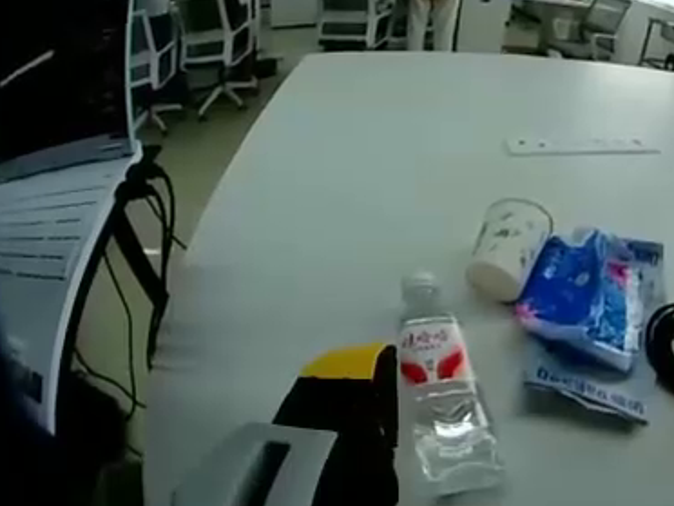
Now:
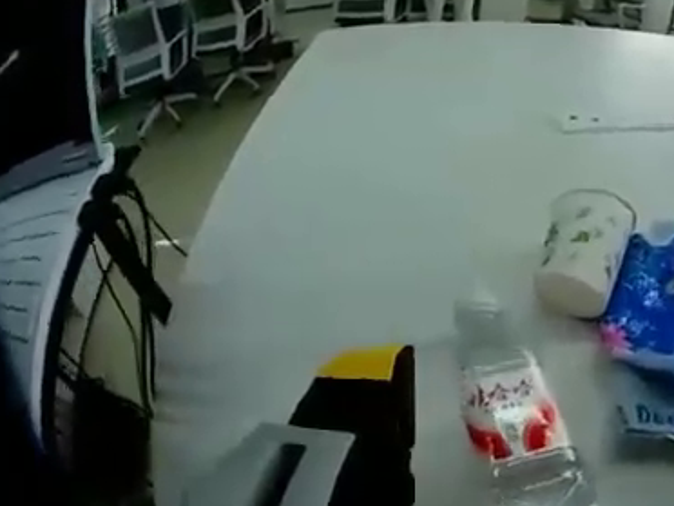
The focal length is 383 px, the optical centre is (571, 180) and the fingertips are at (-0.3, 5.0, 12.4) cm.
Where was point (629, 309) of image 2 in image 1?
[540, 293]
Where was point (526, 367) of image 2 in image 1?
[448, 323]
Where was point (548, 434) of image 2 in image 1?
[456, 369]
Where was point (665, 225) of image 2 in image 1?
[582, 230]
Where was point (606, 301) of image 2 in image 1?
[521, 287]
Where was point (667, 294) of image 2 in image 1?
[575, 286]
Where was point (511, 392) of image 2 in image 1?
[433, 338]
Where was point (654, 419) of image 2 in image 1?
[551, 378]
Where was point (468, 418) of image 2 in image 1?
[401, 357]
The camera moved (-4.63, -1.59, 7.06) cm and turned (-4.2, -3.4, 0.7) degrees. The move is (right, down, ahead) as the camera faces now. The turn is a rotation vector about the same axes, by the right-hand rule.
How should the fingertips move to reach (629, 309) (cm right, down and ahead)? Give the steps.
In image 1: (540, 293)
Lens distortion: small
Without the rotation = (540, 293) rotated by (4.2, 3.4, -0.7) degrees = (564, 263)
Shift in x = 564 - 629 = -65 px
Pixels from centre = 564 - 571 = -7 px
Depth = (focal length * move right - pixels from centre * move ahead) / shift = (383 * (-4.63) - (-7) * 7.06) / (-65) = (-1773.29 - (-49.42)) / (-65) = -1723.87 / (-65) = 26.5 cm
Right of the camera ≈ 4.2 cm
Down from the camera ≈ 9.3 cm
From the fingertips = (right, down, depth) - fingertips = (4.2, 9.3, 26.5) - (-0.3, 5.0, 12.4) = (4.5, 4.3, 14.1) cm
Would closing now pinch that exact spot? no
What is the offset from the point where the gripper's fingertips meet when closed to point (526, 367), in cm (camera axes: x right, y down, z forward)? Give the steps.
In image 1: (448, 323)
Lens distortion: significant, but it mostly cancels in the depth
Without the rotation = (448, 323) rotated by (4.2, 3.4, -0.7) degrees = (477, 291)
Shift in y = 291 - 367 = -76 px
Pixels from centre = 291 - 180 = 111 px
Depth = (focal length * move down - pixels from centre * move ahead) / shift = (383 * (-1.59) - 111 * 7.06) / (-76) = (-608.97 - 783.66) / (-76) = -1392.63 / (-76) = 18.3 cm
Right of the camera ≈ -2.4 cm
Down from the camera ≈ 9.8 cm
From the fingertips = (right, down, depth) - fingertips = (-2.4, 9.8, 18.3) - (-0.3, 5.0, 12.4) = (-2.1, 4.8, 5.9) cm
Would closing now pinch that exact spot? no
